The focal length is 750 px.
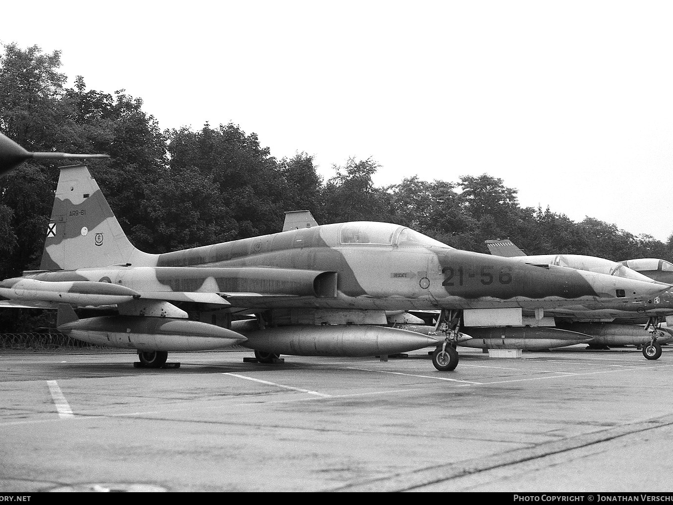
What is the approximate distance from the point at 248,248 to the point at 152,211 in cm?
2034

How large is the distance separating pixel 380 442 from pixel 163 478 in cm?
189

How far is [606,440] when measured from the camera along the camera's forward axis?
5.75 metres

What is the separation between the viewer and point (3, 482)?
4060 millimetres

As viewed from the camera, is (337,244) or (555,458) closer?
(555,458)

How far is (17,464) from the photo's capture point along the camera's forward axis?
14.9 feet

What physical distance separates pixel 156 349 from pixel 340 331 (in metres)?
3.71

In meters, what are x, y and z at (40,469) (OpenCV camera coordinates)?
(-1.73, 1.27, 4.38)

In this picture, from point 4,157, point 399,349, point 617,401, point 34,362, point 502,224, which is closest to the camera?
point 4,157

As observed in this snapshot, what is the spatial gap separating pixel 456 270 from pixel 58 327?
8835mm

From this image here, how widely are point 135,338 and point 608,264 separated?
1493 cm

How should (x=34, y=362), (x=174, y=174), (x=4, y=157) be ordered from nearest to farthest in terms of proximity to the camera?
1. (x=4, y=157)
2. (x=34, y=362)
3. (x=174, y=174)

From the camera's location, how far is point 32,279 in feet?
52.1

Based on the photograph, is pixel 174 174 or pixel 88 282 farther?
pixel 174 174

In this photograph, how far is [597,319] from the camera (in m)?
25.9

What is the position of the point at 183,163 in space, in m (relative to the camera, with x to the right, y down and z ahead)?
(-9.56, -5.56, 47.07)

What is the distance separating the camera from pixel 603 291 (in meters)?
13.9

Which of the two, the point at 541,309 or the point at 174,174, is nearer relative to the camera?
the point at 541,309

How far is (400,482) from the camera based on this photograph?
413cm

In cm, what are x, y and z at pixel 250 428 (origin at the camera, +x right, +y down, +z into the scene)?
(-72, 147, 628)

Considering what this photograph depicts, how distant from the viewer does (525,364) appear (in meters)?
17.6

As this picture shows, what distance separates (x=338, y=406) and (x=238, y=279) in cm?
846

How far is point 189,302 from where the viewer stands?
1596 cm
